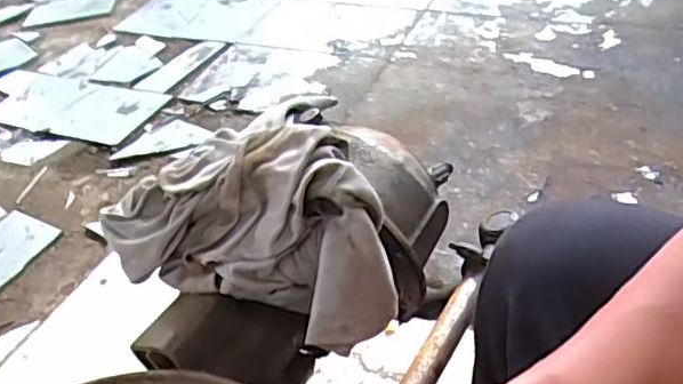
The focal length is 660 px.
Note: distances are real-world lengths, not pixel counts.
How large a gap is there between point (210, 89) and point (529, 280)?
3.798 ft

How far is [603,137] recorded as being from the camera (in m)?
1.12

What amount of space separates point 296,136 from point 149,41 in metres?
1.25

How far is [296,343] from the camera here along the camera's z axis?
1.757ft

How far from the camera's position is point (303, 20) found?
1605 mm

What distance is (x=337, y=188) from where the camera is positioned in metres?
0.46

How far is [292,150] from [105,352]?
0.54 m

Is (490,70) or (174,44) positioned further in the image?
(174,44)

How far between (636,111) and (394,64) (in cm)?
48.5

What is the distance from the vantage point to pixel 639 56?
4.353ft

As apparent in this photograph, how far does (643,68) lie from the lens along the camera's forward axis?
1.29 m

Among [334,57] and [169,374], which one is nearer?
[169,374]

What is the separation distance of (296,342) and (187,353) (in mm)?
99

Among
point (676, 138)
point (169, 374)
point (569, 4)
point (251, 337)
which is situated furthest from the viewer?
point (569, 4)

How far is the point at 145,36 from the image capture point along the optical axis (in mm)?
1644

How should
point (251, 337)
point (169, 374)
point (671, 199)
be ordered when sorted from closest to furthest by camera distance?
1. point (169, 374)
2. point (251, 337)
3. point (671, 199)

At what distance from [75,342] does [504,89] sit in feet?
2.86

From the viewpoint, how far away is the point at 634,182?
103.9cm

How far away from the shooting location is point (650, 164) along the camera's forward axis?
1.06 m

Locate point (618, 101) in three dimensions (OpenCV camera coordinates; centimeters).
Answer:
(50.1, -16.4, 120.3)

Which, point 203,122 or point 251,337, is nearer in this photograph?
point 251,337

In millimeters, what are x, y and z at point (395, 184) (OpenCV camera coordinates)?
(47, -6, 577)

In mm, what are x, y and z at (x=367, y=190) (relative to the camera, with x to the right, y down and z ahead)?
(18, -1, 464)
